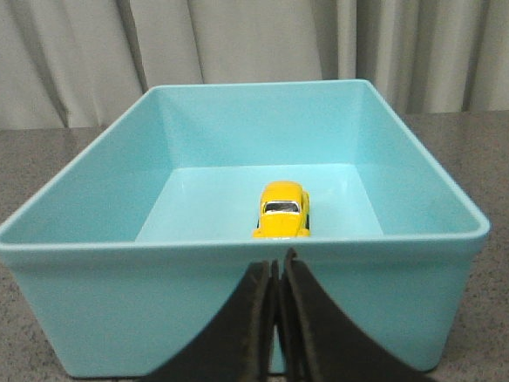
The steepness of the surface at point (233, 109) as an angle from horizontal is 90 degrees.
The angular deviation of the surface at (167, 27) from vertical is 3 degrees.
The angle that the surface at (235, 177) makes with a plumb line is 90 degrees.
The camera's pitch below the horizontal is 27 degrees.
